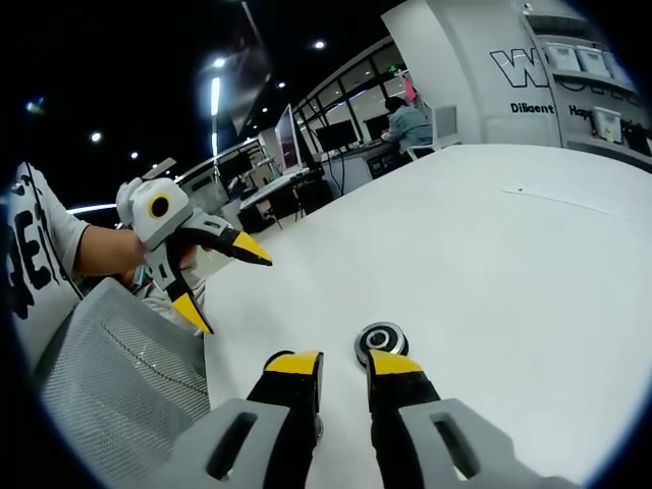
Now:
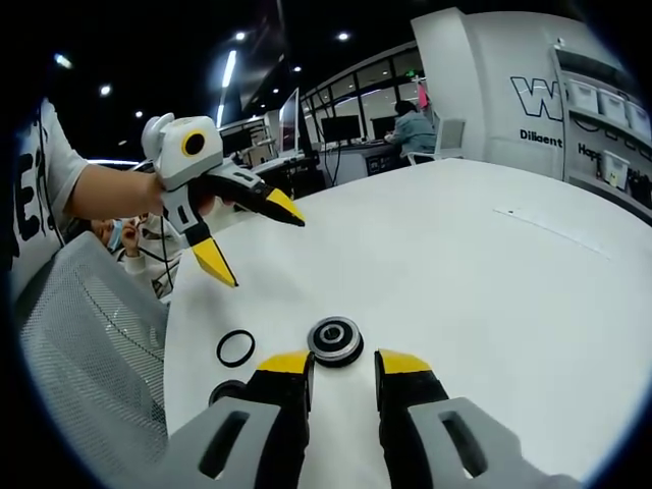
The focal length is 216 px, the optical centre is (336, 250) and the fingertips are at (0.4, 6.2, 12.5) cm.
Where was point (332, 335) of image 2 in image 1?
[378, 340]
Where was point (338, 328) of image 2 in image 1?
[383, 333]
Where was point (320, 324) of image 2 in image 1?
[365, 331]
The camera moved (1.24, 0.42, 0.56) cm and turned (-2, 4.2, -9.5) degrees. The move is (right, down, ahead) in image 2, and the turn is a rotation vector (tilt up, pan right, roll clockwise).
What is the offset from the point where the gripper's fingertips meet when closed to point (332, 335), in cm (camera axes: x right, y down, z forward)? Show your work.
In image 1: (378, 340)
Lens distortion: too large to triangulate
Estimated depth ~ 15.8 cm
Right of the camera ~ -0.3 cm
Down from the camera ~ 6.6 cm
Offset = (right, down, depth) - fingertips = (-0.3, 6.6, 15.8) - (0.4, 6.2, 12.5) = (-0.7, 0.4, 3.3) cm
Would closing now pinch that exact spot? no
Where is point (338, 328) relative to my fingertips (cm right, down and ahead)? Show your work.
In image 1: (383, 333)
Lens distortion: too large to triangulate
Estimated depth ~ 16.1 cm
Right of the camera ~ 0.2 cm
Down from the camera ~ 6.1 cm
Offset = (right, down, depth) - fingertips = (0.2, 6.1, 16.1) - (0.4, 6.2, 12.5) = (-0.2, -0.1, 3.6) cm
Would closing now pinch that exact spot? no
